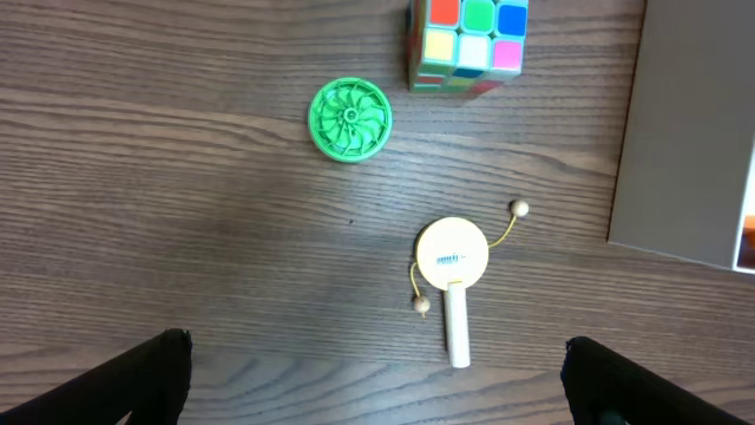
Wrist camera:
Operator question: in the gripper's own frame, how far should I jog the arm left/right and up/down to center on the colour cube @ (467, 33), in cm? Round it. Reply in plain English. The in-plane displacement from the gripper axis to the colour cube @ (467, 33) amounts to 5 cm right and 7 cm up.
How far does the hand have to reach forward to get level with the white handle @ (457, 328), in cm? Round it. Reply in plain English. Depth-wise, along the approach, the white handle @ (457, 328) lies in front of the fingers by 13 cm.
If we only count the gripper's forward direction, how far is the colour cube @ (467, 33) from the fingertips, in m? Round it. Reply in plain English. Counting only the direction the gripper points, the colour cube @ (467, 33) is ahead of the jaw tips by 0.15 m.
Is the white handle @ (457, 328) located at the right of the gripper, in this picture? Yep
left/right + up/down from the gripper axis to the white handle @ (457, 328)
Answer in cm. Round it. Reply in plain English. Aligning the claw with the white handle @ (457, 328) in the gripper's frame takes 5 cm right and 11 cm down.
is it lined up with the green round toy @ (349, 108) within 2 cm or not Nope
